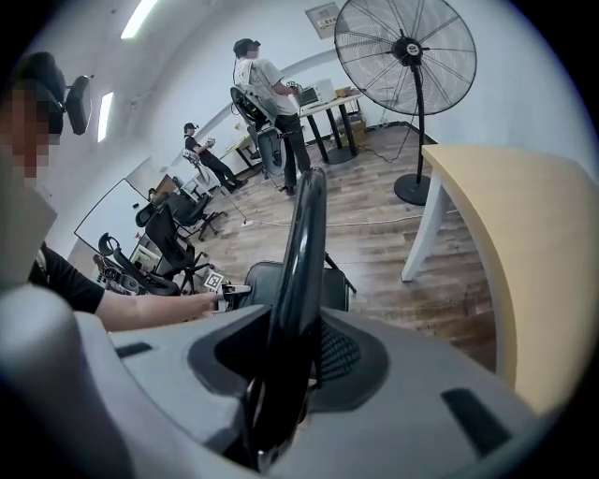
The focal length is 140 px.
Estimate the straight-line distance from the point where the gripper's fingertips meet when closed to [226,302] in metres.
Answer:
0.510

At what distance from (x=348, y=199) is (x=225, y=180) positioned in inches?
103.63

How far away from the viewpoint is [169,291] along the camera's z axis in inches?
39.47

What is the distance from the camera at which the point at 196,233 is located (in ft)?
8.598

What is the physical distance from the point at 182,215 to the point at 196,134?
87.72 inches

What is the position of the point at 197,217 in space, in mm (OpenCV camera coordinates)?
(-1513, -358, 2034)

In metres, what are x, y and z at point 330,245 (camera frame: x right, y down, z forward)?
(0.314, 0.048, 1.096)

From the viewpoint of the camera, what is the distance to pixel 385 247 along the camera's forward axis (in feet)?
2.900

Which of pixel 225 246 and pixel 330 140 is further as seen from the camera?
pixel 330 140

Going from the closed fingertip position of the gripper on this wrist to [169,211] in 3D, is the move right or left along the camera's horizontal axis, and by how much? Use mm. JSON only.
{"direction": "left", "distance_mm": 1322}

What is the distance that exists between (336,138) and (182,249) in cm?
259.0

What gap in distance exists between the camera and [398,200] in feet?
3.357

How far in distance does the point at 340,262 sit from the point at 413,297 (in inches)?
20.72

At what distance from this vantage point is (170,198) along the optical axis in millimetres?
2005

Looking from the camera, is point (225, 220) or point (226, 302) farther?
point (225, 220)

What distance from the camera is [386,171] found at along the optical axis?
1.260m

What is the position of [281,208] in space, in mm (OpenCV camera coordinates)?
(-125, -386, 1702)

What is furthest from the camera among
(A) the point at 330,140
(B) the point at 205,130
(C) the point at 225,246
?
(B) the point at 205,130

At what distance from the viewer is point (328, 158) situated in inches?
73.45

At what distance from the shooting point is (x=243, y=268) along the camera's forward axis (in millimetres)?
1402

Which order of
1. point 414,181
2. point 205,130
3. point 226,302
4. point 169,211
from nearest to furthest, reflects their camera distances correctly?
1. point 226,302
2. point 414,181
3. point 169,211
4. point 205,130

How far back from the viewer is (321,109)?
1106 mm

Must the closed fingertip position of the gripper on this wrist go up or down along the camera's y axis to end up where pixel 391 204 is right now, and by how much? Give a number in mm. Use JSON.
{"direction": "up", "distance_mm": 353}

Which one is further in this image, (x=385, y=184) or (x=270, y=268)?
(x=385, y=184)

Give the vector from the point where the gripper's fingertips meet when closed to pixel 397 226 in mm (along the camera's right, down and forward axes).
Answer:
(805, -149, 807)

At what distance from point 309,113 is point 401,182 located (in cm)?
113.9

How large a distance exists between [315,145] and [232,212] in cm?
202.9
